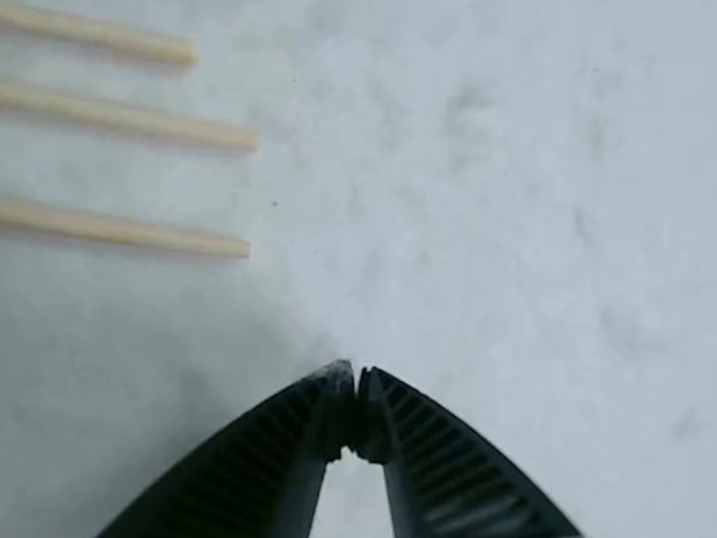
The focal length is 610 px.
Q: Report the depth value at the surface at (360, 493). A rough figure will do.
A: Looks like 14 cm.
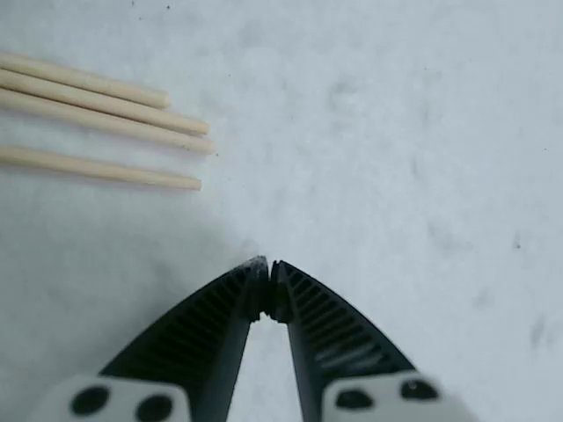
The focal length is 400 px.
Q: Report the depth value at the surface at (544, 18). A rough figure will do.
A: Looks like 22 cm.
